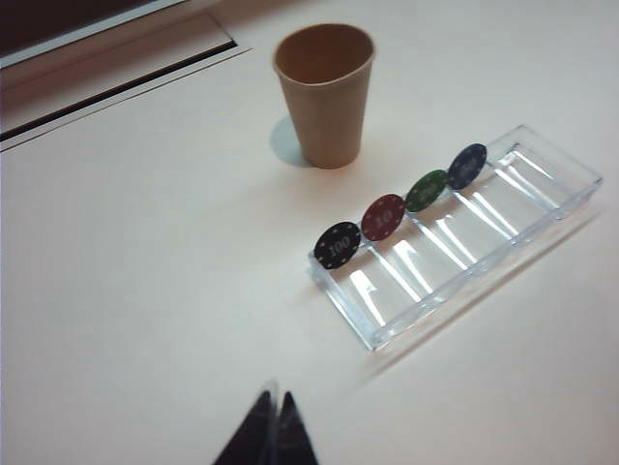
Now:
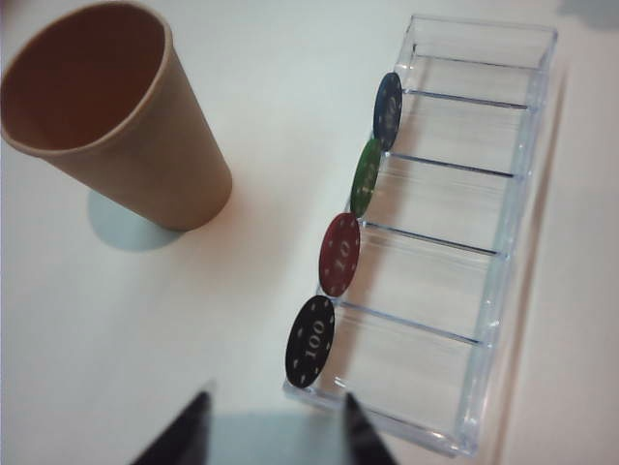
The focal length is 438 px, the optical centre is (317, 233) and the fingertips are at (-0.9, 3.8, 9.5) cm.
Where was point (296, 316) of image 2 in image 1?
[337, 223]
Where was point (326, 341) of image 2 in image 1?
[345, 255]
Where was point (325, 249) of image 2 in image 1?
[375, 204]
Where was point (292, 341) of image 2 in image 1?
[327, 232]
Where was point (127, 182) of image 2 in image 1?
[306, 114]
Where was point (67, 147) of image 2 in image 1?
[293, 78]
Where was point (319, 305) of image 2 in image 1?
[353, 231]
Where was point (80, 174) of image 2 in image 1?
[289, 96]
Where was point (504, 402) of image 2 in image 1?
[413, 345]
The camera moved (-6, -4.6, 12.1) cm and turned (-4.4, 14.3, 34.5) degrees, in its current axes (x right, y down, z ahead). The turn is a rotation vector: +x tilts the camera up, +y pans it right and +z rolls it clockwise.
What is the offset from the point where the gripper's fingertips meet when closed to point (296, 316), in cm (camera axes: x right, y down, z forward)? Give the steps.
Same point in image 1: (337, 223)
Lens distortion: small
Corrected for the turn = (337, 223) rotated by (4.4, -14.3, -34.5) degrees = (213, 213)
Parallax in y = 213 - 316 = -103 px
Pixels from centre = 213 - 233 = -20 px
Depth = (focal length · move down - pixels from centre · move ahead) / parallax = (438 · (-4.6) - (-20) · 12.1) / (-103) = (-2014.8 - (-242)) / (-103) = -1772.8 / (-103) = 17.2 cm
Right of the camera = (x - centre x) · depth / focal length = (296 - 317) · 17.2 / 438 = -0.8 cm
Down from the camera = (y - centre y) · depth / focal length = (316 - 233) · 17.2 / 438 = 3.3 cm
From the fingertips = (right, down, depth) - fingertips = (-0.8, 3.3, 17.2) - (-0.9, 3.8, 9.5) = (0.1, -0.5, 7.7) cm
Between the fingers? no
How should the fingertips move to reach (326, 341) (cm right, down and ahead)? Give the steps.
Same point in image 1: (345, 255)
Lens distortion: small
Corrected for the turn = (345, 255) rotated by (4.4, -14.3, -34.5) degrees = (239, 236)
Parallax in y = 236 - 341 = -105 px
Pixels from centre = 236 - 233 = 3 px
Depth = (focal length · move down - pixels from centre · move ahead) / parallax = (438 · (-4.6) - 3 · 12.1) / (-105) = (-2014.8 - 36.3) / (-105) = -2051.1 / (-105) = 19.5 cm
Right of the camera = (x - centre x) · depth / focal length = (326 - 317) · 19.5 / 438 = 0.4 cm
Down from the camera = (y - centre y) · depth / focal length = (341 - 233) · 19.5 / 438 = 4.8 cm
From the fingertips = (right, down, depth) - fingertips = (0.4, 4.8, 19.5) - (-0.9, 3.8, 9.5) = (1.3, 1.0, 10.0) cm
Between the fingers? no
